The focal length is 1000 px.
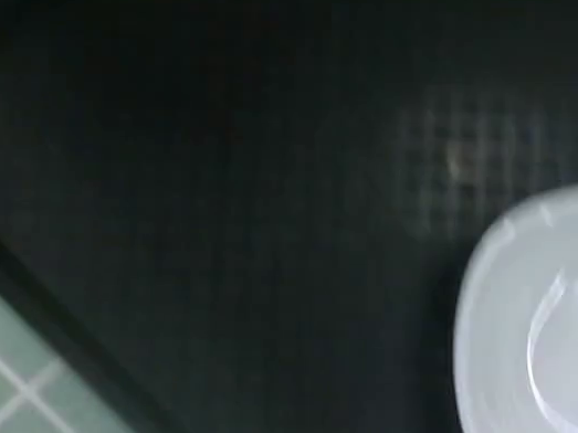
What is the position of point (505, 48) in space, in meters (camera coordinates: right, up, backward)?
(0.080, 0.063, -0.367)

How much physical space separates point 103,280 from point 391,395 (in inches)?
4.32

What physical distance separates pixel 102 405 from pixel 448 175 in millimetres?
147

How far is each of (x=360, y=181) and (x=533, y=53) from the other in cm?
8.1

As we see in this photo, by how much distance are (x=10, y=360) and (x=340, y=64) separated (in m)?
0.156

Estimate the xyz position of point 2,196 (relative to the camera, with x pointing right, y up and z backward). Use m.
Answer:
(-0.098, 0.007, -0.367)

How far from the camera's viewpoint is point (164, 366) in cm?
36.1

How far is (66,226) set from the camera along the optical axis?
366mm

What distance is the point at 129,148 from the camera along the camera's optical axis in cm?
36.7

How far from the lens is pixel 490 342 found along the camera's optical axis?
1.141 feet

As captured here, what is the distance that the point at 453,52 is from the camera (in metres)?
0.367

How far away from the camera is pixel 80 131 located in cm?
36.9

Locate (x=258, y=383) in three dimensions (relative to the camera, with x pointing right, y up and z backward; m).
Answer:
(-0.011, -0.060, -0.359)

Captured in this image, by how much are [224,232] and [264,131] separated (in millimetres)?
39

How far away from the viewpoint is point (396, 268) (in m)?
0.361

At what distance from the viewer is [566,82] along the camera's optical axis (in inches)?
14.36

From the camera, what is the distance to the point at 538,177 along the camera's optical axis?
1.183 ft

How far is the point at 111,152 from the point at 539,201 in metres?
0.154
